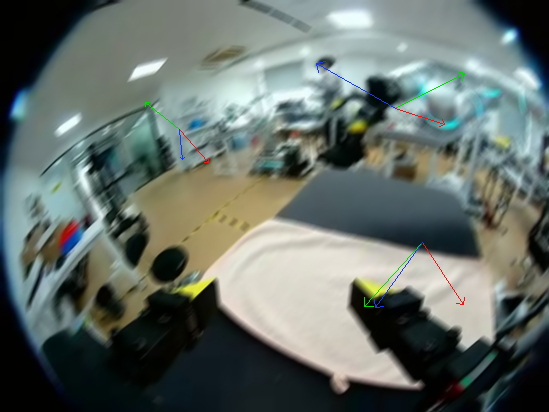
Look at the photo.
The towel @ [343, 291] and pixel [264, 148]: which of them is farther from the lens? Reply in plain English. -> It would be pixel [264, 148].
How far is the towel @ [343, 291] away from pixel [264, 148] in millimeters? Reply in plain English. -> Just about 2603mm.
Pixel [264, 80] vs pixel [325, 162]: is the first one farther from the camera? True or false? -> true
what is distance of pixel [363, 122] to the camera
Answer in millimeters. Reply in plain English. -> About 370mm.
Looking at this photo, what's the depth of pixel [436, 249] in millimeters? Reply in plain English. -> 346mm, roughly.
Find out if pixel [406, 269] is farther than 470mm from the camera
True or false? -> false
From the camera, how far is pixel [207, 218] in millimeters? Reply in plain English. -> Roughly 1960mm from the viewpoint.
